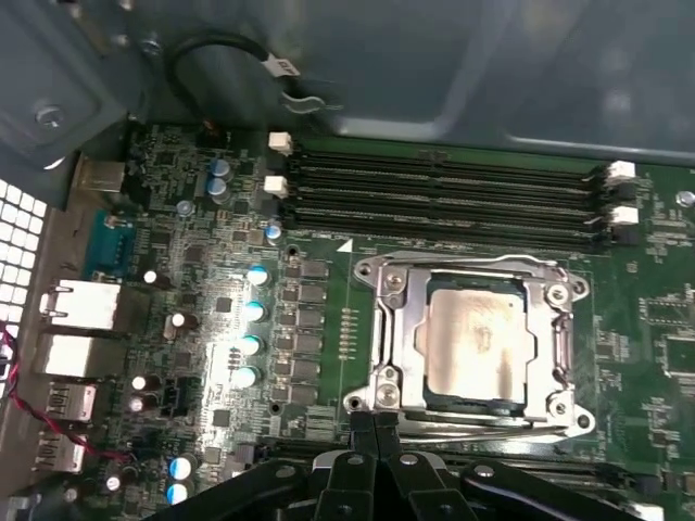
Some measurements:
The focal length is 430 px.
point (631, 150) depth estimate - 19.5 centimeters
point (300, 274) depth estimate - 18.6 centimeters
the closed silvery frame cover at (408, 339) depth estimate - 17.6 centimeters
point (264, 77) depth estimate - 16.7 centimeters
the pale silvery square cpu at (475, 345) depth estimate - 17.4 centimeters
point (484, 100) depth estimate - 17.0 centimeters
